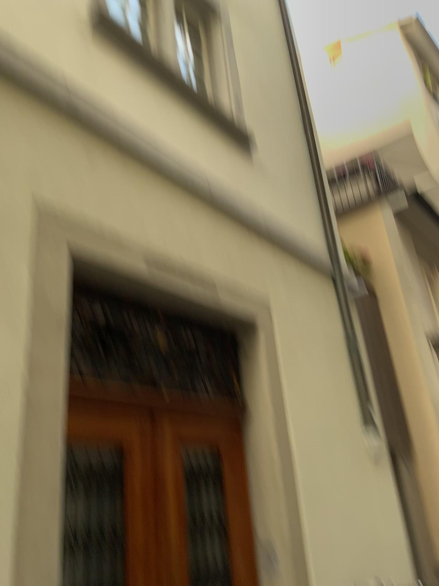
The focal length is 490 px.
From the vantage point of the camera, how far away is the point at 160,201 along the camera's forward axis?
3074 mm

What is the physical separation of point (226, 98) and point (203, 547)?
3687mm

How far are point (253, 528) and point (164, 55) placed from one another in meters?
3.66

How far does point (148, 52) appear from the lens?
12.2 feet

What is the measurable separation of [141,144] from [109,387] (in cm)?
150

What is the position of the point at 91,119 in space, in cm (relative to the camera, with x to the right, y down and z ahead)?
(-73, -97, 277)

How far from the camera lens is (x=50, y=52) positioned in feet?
8.87

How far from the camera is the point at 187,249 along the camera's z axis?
3137 mm

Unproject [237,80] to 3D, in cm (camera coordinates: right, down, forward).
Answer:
(17, -211, 489)

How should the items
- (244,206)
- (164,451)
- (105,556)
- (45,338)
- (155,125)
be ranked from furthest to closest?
(244,206) → (155,125) → (164,451) → (105,556) → (45,338)

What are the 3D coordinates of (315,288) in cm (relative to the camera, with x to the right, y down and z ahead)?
(90, -3, 461)

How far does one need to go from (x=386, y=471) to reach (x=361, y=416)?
0.55 m

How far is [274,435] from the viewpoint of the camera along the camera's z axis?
11.0 feet

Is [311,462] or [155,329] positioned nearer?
[155,329]

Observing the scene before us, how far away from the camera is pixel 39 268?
2.21m

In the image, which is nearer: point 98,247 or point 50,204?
point 50,204

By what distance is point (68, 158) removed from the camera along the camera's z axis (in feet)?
8.41

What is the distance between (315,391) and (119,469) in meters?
1.88

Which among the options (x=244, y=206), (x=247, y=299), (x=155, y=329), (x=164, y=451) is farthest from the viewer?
(x=244, y=206)

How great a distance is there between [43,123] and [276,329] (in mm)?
2136

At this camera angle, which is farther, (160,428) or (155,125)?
(155,125)

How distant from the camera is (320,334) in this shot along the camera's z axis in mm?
4363

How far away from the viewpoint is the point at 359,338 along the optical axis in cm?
491
